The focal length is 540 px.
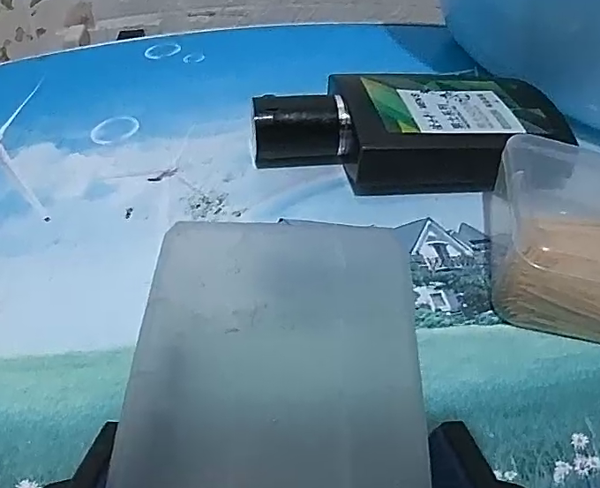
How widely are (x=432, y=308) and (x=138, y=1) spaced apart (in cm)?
74.5

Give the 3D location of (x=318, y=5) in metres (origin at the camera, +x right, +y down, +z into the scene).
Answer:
(0.031, -0.361, 0.764)

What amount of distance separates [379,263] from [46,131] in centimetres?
17.3

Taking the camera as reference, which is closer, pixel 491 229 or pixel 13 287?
pixel 13 287

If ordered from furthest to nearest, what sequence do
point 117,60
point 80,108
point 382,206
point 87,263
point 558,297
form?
point 117,60 > point 80,108 > point 382,206 > point 87,263 > point 558,297

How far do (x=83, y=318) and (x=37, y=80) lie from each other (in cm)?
17.7

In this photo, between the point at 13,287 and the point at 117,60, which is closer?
the point at 13,287

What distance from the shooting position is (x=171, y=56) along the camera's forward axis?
273 mm

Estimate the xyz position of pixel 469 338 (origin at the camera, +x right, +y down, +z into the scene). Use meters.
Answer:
(0.048, 0.026, 0.147)

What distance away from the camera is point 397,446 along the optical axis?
0.10 meters

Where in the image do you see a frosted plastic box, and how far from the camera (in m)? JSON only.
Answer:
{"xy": [269, 454], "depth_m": 0.095}

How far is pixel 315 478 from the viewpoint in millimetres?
92

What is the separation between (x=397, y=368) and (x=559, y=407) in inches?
2.29

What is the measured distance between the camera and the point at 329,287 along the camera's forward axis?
0.395 feet

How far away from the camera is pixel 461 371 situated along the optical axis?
0.455 ft

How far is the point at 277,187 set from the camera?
0.19 metres

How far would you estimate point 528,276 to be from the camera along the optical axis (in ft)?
0.46

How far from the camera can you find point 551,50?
20.9 centimetres

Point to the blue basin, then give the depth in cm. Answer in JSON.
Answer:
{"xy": [596, 21], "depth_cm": 18.3}
